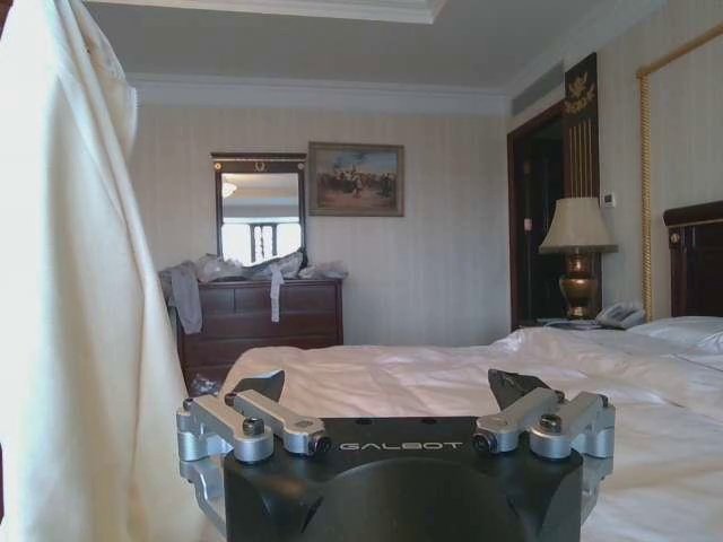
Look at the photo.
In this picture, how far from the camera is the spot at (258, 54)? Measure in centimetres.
Around 315.8 centimetres.
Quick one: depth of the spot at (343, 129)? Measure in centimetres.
Around 372.3 centimetres.
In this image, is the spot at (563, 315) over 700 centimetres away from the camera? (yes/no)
No.
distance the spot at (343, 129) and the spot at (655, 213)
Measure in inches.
Around 93.5 inches.
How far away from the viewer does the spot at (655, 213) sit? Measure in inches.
Around 93.1 inches.
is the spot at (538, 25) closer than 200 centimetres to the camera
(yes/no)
No.
